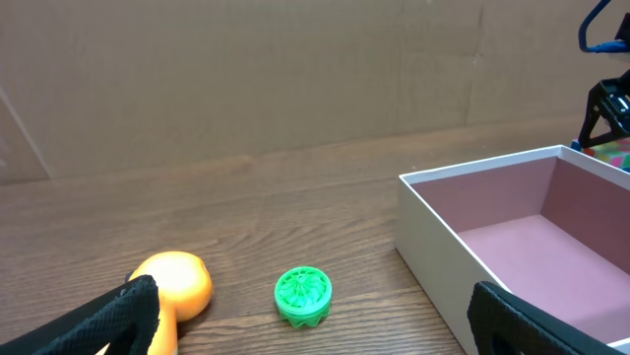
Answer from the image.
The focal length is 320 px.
In this image, how far are the gripper's fingertips from the green cap?
=> 7.9 inches
In this image, how far are the gripper's fingertips from the orange toy?
=> 8.6 inches
The box seen at <513, 221>: nearer than 8 inches to the end effector's fingertips? Yes or no?
=> no
